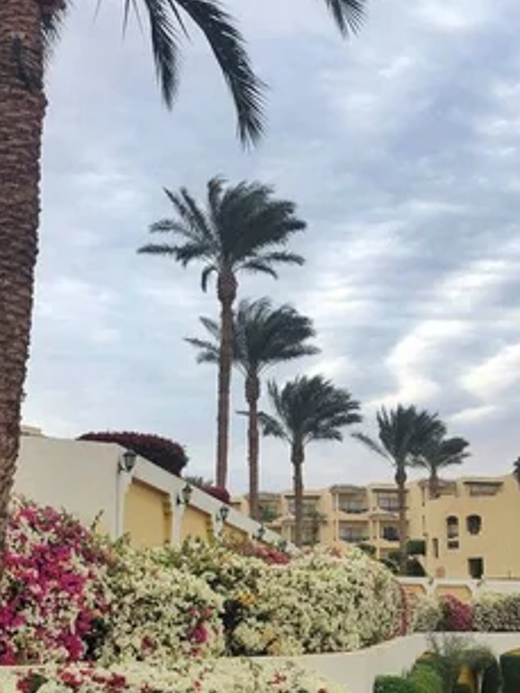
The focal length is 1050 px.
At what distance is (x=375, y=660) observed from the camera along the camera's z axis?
864 inches

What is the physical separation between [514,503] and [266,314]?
35381 mm

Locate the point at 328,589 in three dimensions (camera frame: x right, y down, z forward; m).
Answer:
(1.11, 3.96, 17.01)

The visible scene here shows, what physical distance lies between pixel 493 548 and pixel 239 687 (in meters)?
62.6

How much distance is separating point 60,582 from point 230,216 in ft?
78.8

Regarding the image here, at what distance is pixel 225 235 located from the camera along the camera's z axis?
36.6m

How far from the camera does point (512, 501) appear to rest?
233 feet

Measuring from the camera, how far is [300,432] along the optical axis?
5083cm

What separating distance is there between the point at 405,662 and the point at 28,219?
1009 inches

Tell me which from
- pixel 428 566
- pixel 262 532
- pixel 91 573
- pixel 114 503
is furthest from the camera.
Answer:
pixel 428 566

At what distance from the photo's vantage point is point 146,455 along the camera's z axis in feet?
68.7

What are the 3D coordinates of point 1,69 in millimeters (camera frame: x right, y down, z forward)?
(-2179, -2345, 9177)

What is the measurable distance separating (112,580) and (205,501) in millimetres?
7682

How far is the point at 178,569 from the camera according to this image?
15.2m

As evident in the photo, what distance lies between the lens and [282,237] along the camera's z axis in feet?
122

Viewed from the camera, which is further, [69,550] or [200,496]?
[200,496]

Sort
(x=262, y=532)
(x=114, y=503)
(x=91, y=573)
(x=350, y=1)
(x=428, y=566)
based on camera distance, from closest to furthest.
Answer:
(x=350, y=1)
(x=91, y=573)
(x=114, y=503)
(x=262, y=532)
(x=428, y=566)

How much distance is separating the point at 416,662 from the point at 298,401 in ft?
56.1

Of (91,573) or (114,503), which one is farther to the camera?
(114,503)

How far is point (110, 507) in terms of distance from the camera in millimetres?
17273

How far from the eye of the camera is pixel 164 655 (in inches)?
552

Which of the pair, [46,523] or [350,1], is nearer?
[350,1]

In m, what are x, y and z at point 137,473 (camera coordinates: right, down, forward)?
(-2.13, 2.23, 18.62)
